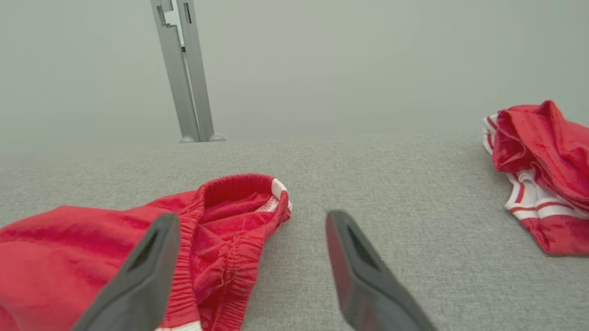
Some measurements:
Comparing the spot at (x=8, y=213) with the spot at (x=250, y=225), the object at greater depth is the spot at (x=8, y=213).
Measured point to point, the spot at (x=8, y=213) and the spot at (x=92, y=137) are 51.2 centimetres apart.
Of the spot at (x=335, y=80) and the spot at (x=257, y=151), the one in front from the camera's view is the spot at (x=257, y=151).
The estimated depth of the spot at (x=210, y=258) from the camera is 20.2 centimetres.
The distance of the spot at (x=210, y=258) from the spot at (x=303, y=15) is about 57.9 centimetres.
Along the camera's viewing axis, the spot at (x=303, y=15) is 68.1 centimetres out.
